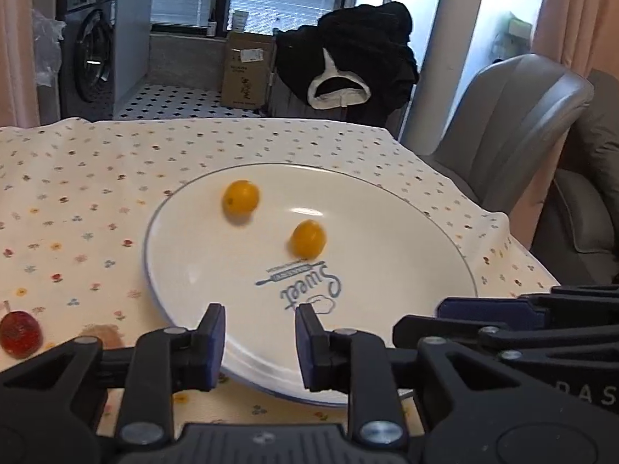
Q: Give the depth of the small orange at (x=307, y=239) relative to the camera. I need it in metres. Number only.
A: 0.279
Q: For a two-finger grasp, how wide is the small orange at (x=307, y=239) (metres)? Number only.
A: 0.024
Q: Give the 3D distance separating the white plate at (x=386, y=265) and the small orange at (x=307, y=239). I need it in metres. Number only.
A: 0.062
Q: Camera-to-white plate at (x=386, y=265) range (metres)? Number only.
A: 0.285
